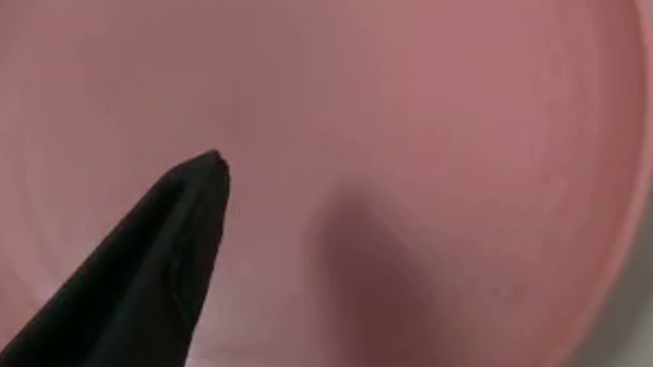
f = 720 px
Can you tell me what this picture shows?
It shows a close-up of a round pink surface with a raised rim, like a plate or shallow dish, with a black gripper finger and a soft shadow over it.
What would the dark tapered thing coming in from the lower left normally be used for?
It looks like a gripper finger, which is used for grasping and holding objects.
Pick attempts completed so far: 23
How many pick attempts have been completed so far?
23 attempts
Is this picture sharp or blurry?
Rather blurry
Could you estimate how far the spot at pixel x=119, y=9 is from the camera? Round it.
Roughly 7 inches.
Tell me how far into the scene the spot at pixel x=145, y=322 sits, measured from the camera. Round it.
Roughly 3 inches from the viewpoint.
